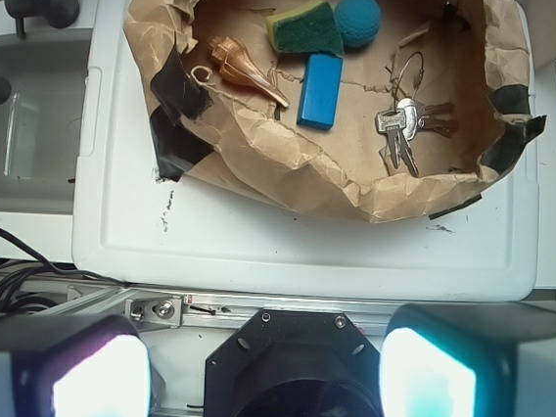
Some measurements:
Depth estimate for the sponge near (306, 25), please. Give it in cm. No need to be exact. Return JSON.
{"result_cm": 26}
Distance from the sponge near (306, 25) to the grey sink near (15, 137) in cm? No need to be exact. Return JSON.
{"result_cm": 28}
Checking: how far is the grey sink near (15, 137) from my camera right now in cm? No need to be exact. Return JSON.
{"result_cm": 28}
